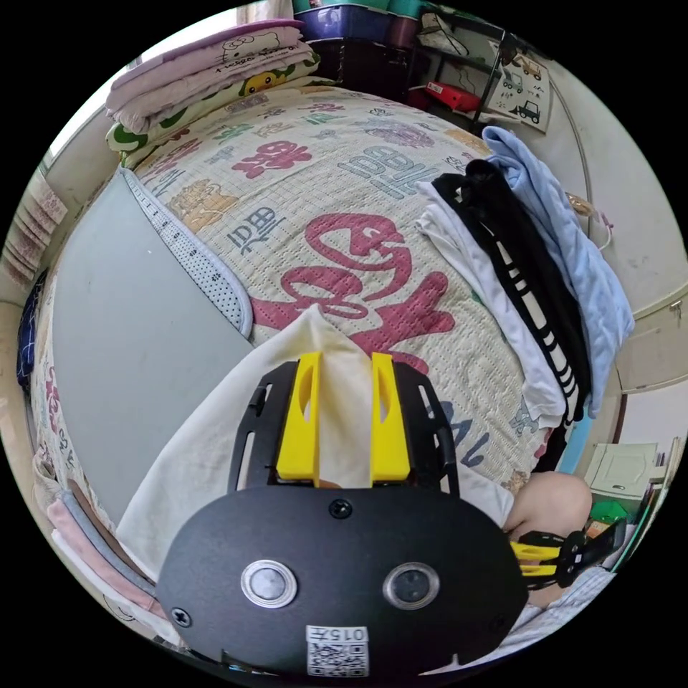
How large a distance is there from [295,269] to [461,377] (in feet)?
0.736

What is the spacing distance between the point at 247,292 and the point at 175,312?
91mm

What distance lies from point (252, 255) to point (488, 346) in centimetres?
30.9

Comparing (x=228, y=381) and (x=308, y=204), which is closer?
(x=228, y=381)

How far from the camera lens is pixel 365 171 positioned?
0.251m

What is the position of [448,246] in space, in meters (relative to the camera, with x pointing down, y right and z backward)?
(-0.129, 0.128, -0.215)

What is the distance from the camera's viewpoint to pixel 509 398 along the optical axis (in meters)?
0.205

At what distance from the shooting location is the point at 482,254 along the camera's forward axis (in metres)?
0.197

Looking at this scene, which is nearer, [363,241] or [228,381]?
[228,381]

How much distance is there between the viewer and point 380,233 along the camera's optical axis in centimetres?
22.6

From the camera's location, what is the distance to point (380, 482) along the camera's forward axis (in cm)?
6.0

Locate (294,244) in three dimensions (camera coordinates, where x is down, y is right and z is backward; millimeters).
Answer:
(-125, -62, -217)

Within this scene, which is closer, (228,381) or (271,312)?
(228,381)

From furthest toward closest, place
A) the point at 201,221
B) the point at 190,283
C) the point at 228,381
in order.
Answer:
1. the point at 201,221
2. the point at 190,283
3. the point at 228,381

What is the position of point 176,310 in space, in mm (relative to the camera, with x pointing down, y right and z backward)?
(-45, -194, -179)

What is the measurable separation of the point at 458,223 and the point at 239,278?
0.271 m

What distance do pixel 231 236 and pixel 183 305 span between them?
0.112 meters

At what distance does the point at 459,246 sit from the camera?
0.206 metres

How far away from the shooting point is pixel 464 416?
0.195m

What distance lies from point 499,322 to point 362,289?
177 mm

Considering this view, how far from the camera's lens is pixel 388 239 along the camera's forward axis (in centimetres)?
22.5

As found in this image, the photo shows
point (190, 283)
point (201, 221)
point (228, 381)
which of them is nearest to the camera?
point (228, 381)

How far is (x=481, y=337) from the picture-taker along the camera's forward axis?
21.5 centimetres
